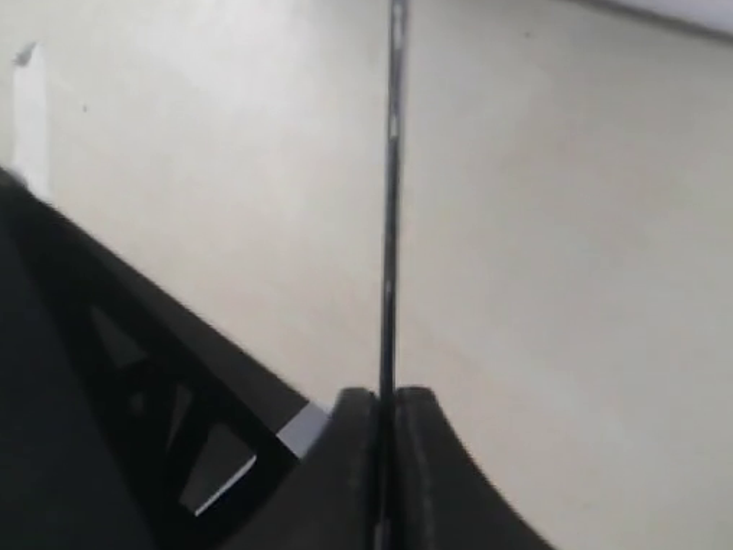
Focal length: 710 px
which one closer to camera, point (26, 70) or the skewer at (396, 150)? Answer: the skewer at (396, 150)
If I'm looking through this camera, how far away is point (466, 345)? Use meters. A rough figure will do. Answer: ~0.22m
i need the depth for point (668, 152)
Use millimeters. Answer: ~193mm
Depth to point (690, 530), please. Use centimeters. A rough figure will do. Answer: ~19cm
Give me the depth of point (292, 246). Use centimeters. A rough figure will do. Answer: ~25cm
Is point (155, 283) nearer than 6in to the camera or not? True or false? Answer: false
